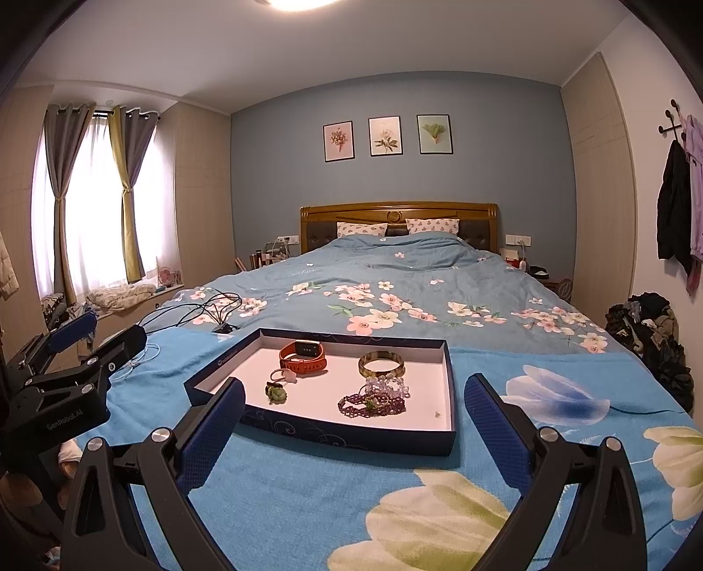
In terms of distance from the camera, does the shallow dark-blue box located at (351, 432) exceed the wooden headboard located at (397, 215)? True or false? False.
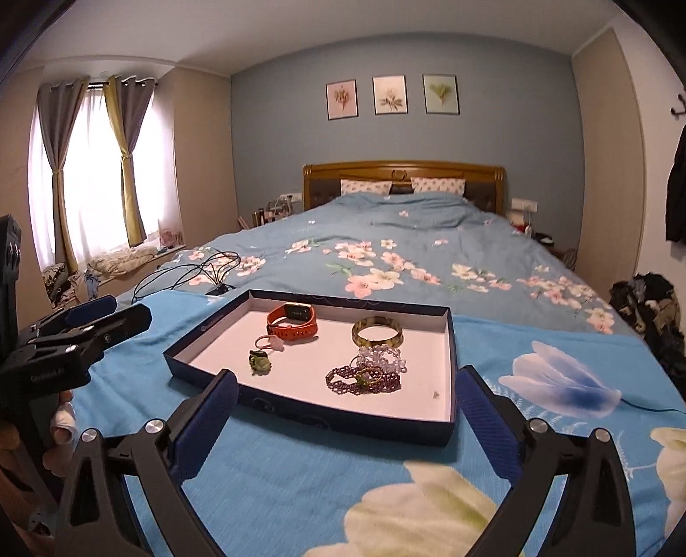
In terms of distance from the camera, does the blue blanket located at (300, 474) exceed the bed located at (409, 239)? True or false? False.
